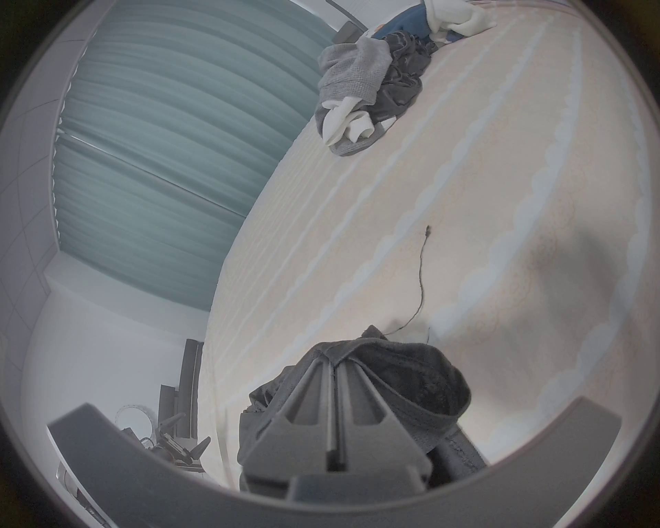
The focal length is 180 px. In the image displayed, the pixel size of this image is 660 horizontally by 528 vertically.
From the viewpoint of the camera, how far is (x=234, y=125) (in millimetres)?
1020

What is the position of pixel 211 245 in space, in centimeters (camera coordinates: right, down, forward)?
(-121.3, -19.5, 162.2)

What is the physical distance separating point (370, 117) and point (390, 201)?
0.154 m

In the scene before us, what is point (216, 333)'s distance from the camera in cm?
64.3

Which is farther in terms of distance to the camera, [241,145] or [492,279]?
[241,145]

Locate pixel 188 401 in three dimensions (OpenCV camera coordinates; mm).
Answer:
(-1552, 1506, 1320)

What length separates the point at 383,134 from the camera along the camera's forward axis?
0.220m

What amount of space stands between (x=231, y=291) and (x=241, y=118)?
1.266 metres

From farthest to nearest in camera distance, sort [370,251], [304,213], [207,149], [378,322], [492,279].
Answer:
[207,149], [304,213], [370,251], [378,322], [492,279]

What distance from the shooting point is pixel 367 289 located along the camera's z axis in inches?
6.01

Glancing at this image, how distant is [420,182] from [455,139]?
0.193 ft

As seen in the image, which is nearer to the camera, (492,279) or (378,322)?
(492,279)

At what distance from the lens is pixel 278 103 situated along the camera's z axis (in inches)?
39.52

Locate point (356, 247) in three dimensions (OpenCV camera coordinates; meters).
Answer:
(0.028, -0.017, 0.182)

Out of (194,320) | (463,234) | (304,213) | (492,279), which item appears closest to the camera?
(492,279)

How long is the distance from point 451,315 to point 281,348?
211mm

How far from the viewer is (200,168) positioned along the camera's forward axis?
1143 millimetres

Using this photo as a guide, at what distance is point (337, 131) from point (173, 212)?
71.62 inches

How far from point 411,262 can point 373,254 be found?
40 millimetres

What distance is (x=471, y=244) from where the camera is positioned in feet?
0.318

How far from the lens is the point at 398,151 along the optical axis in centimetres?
18.3

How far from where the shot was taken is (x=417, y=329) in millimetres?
108

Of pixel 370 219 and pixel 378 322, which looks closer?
pixel 378 322
